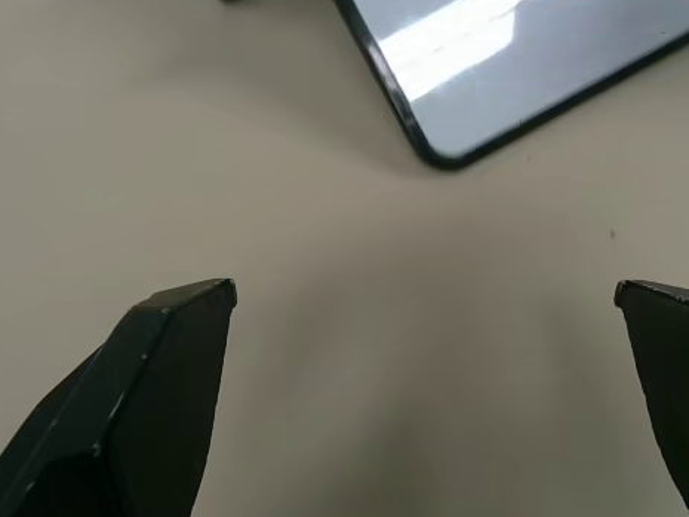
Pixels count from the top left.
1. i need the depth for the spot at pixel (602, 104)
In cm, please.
18.8 centimeters
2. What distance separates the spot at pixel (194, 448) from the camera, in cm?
8.2 centimeters
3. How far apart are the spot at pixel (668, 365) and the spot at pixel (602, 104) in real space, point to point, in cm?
12.9 centimeters
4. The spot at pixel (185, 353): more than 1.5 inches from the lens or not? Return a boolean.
True
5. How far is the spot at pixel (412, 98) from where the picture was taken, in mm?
177 millimeters
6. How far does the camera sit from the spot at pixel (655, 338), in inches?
3.5 inches
